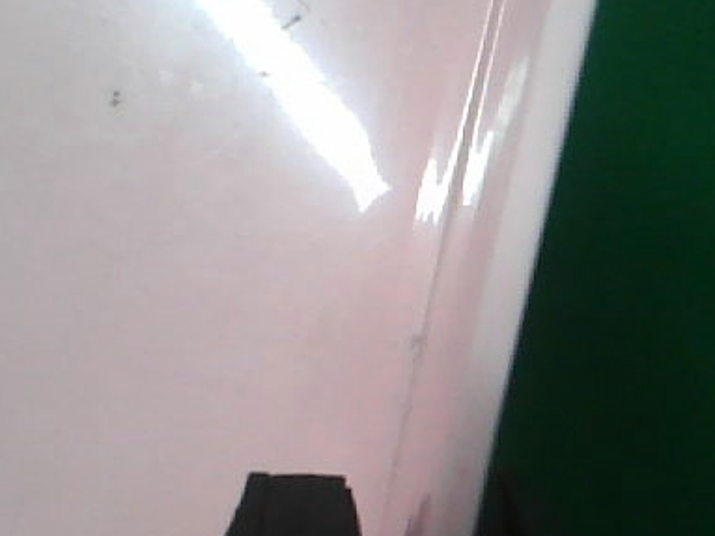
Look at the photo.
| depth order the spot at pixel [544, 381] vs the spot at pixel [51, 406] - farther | The spot at pixel [544, 381] |
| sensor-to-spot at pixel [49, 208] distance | 202 millimeters |
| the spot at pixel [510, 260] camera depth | 147 millimeters |
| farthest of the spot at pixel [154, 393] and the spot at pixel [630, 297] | The spot at pixel [630, 297] |
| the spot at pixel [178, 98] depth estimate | 206 millimeters |
